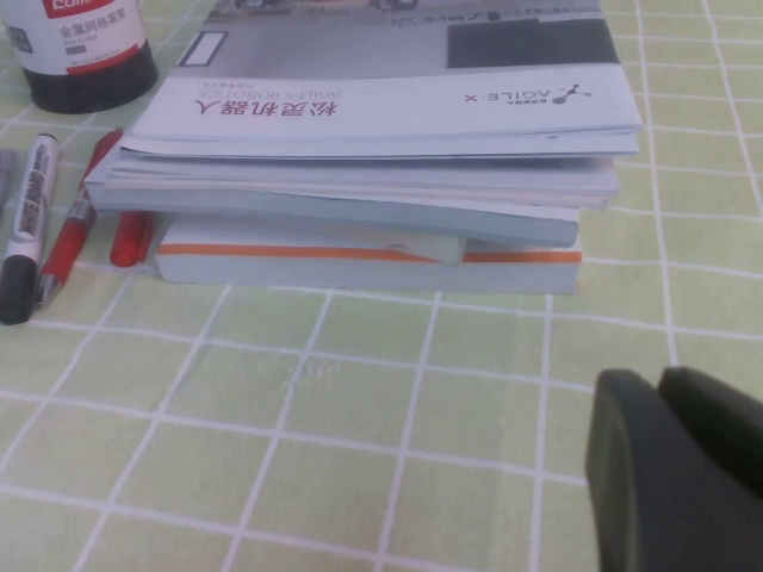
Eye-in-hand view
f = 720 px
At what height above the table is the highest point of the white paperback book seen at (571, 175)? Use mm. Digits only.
55

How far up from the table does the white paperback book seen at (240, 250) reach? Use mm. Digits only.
23

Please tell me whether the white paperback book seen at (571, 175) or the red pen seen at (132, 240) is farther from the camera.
red pen

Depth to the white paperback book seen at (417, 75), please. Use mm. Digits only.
333

